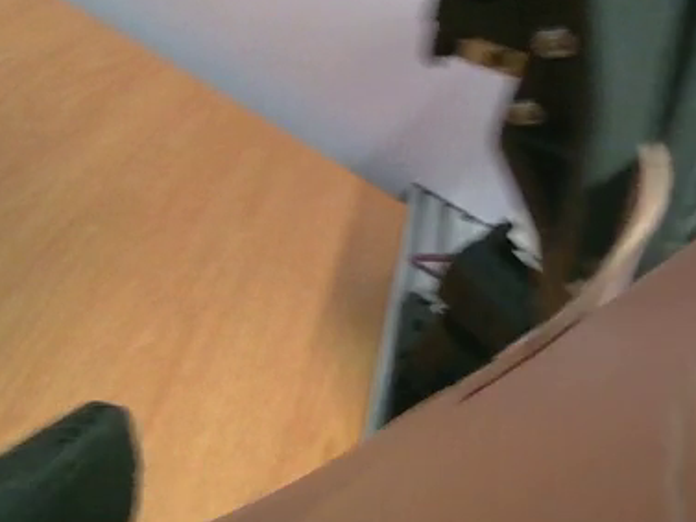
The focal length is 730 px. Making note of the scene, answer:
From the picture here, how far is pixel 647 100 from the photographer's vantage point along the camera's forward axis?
0.400ft

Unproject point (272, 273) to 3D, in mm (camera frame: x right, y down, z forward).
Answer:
(-60, 9, 592)

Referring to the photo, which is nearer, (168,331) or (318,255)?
(168,331)

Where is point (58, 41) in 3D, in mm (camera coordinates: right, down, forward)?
(-271, -206, 680)

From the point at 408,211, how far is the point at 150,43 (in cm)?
33.1

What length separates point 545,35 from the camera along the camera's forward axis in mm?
148

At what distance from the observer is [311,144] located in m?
0.810

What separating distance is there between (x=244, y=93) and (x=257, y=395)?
402 mm

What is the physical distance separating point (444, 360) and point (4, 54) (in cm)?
44.9

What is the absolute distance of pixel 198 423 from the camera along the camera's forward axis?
0.454m

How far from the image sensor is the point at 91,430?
93 mm

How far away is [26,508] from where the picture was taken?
0.267ft

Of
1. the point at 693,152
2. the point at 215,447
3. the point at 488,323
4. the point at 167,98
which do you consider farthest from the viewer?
the point at 167,98

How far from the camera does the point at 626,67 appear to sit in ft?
0.402

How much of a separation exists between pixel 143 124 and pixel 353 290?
240 millimetres

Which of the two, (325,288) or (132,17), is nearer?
(325,288)

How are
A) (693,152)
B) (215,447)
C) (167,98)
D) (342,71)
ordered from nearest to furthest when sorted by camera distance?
(693,152) → (215,447) → (167,98) → (342,71)

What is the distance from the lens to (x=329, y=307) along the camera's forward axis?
0.597 metres

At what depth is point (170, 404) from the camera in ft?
1.489

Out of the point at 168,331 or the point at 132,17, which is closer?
the point at 168,331

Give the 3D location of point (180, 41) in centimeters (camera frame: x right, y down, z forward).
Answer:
(-17.8, -23.4, 76.4)

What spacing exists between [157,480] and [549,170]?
0.334 meters

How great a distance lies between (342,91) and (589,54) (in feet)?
2.174
